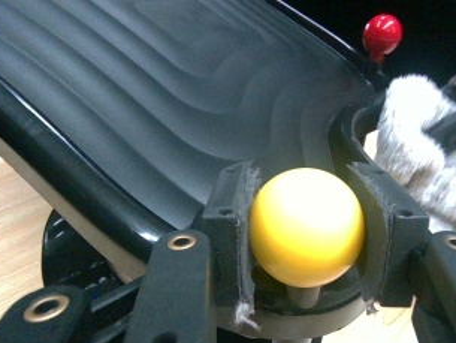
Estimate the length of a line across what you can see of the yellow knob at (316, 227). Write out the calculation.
Physical size ≈ 2.9 cm
Edges: (250, 227), (364, 227)
Size in the image = 364 − 250 = 114 px
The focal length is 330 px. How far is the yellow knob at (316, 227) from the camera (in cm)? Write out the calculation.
Depth = focal length × physical size ÷ size in the image = 330 × 2.9 ÷ 114 = 8.4 cm
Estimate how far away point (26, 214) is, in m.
0.280
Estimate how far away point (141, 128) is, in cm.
14.5
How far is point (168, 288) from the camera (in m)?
0.058
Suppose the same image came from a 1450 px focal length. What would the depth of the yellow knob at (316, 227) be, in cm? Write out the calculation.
Depth = focal length × physical size ÷ size in the image = 1450 × 2.9 ÷ 114 = 36.9 cm
